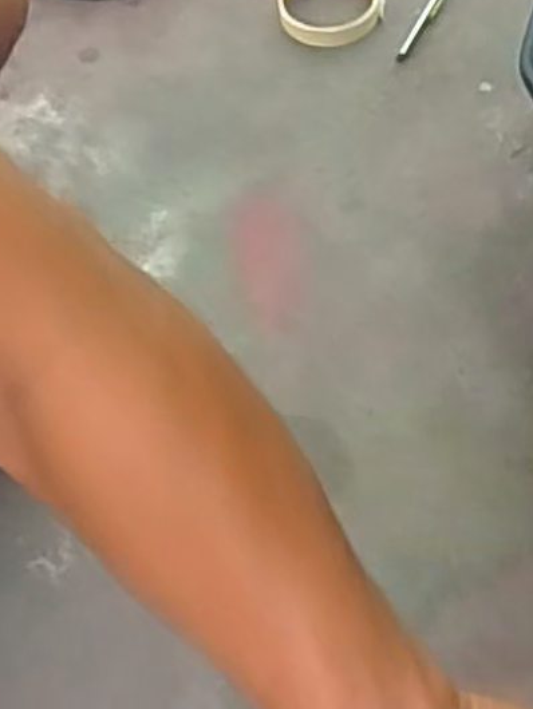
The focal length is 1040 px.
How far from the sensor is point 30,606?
65.2 centimetres

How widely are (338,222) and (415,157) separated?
0.267 feet

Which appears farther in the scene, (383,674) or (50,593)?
(50,593)

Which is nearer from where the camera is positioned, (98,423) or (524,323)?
(98,423)

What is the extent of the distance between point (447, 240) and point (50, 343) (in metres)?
0.48

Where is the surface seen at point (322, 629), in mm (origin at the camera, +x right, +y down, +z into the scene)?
(19, 94, 366)

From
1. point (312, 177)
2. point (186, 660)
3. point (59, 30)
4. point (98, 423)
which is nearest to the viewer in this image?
point (98, 423)

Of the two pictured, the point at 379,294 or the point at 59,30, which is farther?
the point at 59,30

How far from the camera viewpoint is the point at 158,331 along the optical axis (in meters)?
0.33

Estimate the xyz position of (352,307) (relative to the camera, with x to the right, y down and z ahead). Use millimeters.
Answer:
(60, -33, 716)

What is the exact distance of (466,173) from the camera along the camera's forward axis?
2.485ft

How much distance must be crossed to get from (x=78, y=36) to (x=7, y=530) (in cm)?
42.7

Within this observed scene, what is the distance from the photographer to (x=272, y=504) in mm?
351

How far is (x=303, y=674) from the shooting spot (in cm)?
36.5

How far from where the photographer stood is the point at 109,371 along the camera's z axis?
12.32 inches

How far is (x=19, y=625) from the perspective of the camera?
0.65 m

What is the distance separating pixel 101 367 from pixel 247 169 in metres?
0.50

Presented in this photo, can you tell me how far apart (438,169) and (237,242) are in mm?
161

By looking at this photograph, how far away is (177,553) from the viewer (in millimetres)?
347

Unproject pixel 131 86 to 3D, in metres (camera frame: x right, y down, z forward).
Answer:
(-0.111, -0.220, 0.839)

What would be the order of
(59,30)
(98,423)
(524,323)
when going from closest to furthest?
1. (98,423)
2. (524,323)
3. (59,30)

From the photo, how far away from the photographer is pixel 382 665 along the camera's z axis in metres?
0.38

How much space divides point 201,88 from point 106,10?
0.443ft
